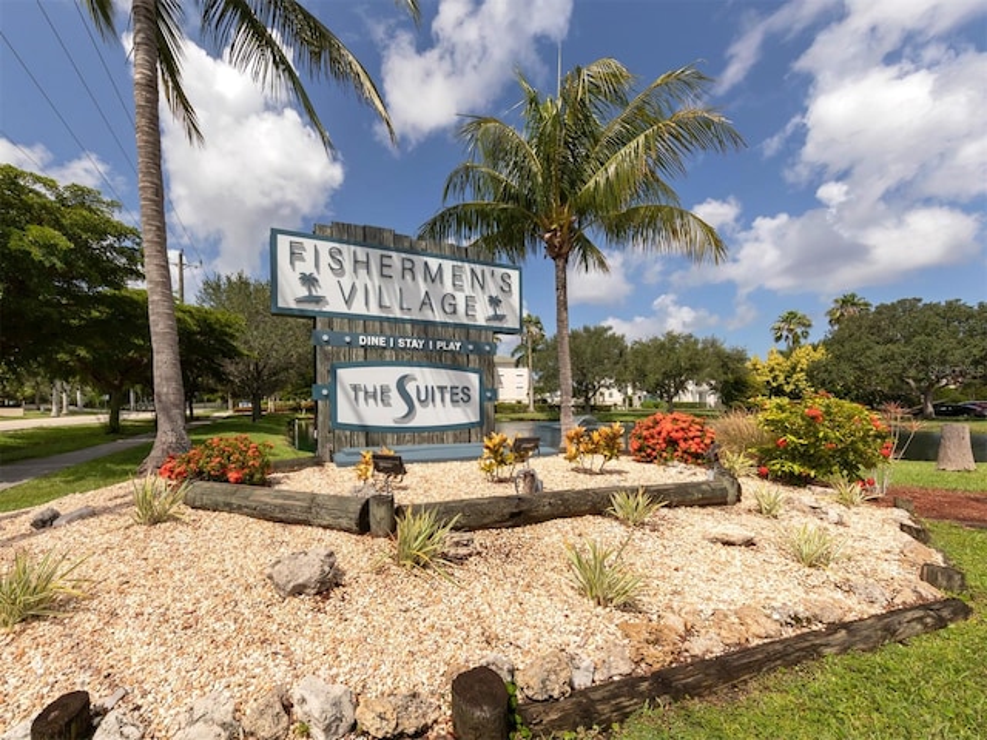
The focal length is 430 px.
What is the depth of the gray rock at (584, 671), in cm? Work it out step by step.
Edges: (580, 656), (580, 690)
True span ≈ 21.5 cm
Span in pixels = 690 − 656 = 34 px
Distance from the camera = focal length × true span / span in pixels = 430 × 21.5 / 34 = 271.9 cm
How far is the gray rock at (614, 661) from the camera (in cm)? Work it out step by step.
Edges: (614, 640), (614, 679)
True span ≈ 25.6 cm
Span in pixels = 679 − 640 = 39 px
Distance from the camera = focal length × true span / span in pixels = 430 × 25.6 / 39 = 282.3 cm
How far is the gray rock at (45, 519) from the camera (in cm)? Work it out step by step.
Edges: (30, 526), (59, 511)
True span ≈ 35.9 cm
Span in pixels = √((59 − 30)² + (526 − 511)²) = 33 px
Distance from the camera = focal length × true span / span in pixels = 430 × 35.9 / 33 = 467.8 cm
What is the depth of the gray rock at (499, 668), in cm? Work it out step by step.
Edges: (481, 658), (514, 680)
True span ≈ 24.8 cm
Span in pixels = √((514 − 481)² + (680 − 658)²) = 40 px
Distance from the camera = focal length × true span / span in pixels = 430 × 24.8 / 40 = 266.6 cm
